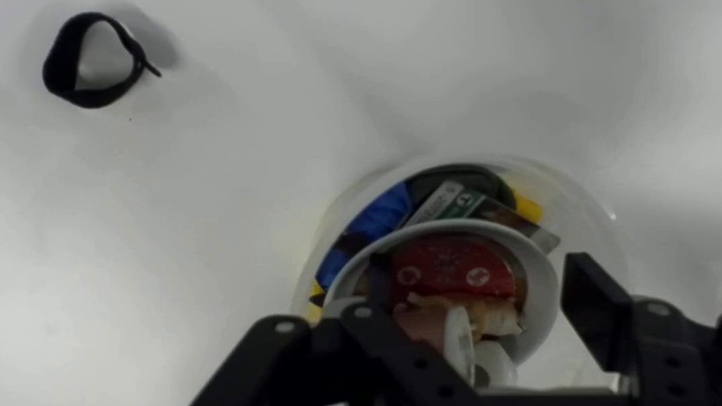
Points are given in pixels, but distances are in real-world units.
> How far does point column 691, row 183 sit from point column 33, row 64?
29.6cm.
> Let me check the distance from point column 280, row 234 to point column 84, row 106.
8.4cm.
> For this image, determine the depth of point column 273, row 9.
19.0cm.
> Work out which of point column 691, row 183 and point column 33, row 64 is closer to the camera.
Point column 33, row 64.
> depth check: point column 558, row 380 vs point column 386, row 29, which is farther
Point column 558, row 380.
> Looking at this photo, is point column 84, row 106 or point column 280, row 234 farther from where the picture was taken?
Point column 280, row 234.
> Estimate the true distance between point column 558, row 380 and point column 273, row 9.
22.8cm.
